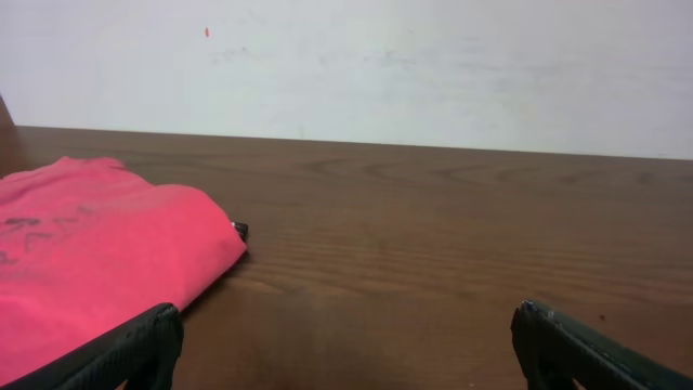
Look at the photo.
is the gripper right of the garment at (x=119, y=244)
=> Yes
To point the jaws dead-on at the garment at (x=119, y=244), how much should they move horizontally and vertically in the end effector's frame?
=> Go 172 millimeters left and 76 millimeters down.
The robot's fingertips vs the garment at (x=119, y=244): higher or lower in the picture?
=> In the picture, the robot's fingertips appear lower than the garment at (x=119, y=244).
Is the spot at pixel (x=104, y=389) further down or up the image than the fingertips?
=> In the image, the spot at pixel (x=104, y=389) appears further down.
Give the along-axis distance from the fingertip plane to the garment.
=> 148 millimeters along the approach axis.
